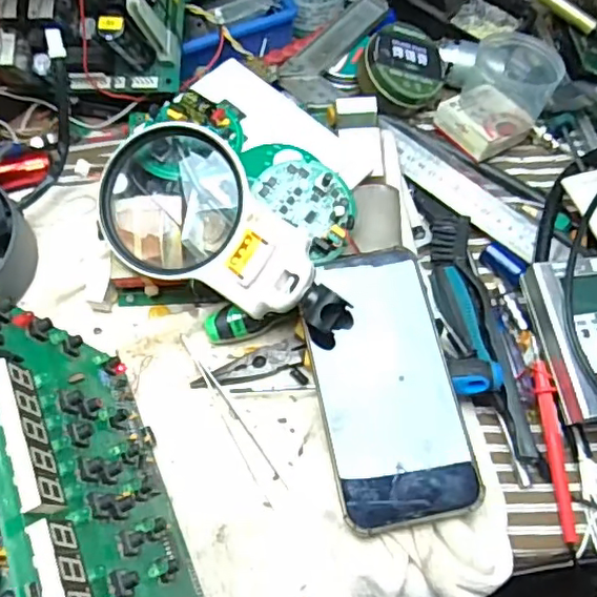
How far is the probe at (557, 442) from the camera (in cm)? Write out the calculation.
Edges: (538, 359), (573, 546)
True size ≈ 11.8 cm
Size in the image = √((573 - 538)² + (546 - 359)²) = 190 px
Focal length ≈ 620 px
Distance = focal length × true size / size in the image = 620 × 11.8 / 190 = 38.5 cm
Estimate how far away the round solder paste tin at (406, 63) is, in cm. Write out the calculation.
Edges: (401, 23), (401, 115)
True size ≈ 7.5 cm
Size in the image = 115 - 23 = 92 px
Distance = focal length × true size / size in the image = 620 × 7.5 / 92 = 50.5 cm
